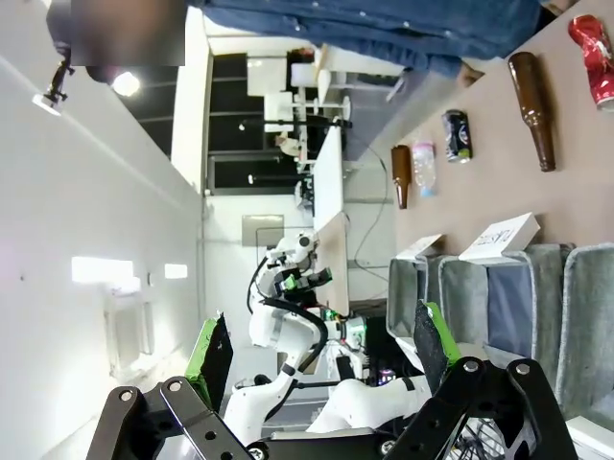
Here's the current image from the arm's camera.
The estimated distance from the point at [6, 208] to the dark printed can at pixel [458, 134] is 189 cm.
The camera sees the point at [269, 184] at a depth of 560 cm.
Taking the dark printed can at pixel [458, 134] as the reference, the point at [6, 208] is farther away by 59 cm.
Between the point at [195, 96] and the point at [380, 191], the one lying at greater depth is the point at [195, 96].
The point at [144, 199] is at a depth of 326 cm.
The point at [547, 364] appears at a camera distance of 38 cm.
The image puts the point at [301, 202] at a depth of 532 cm.
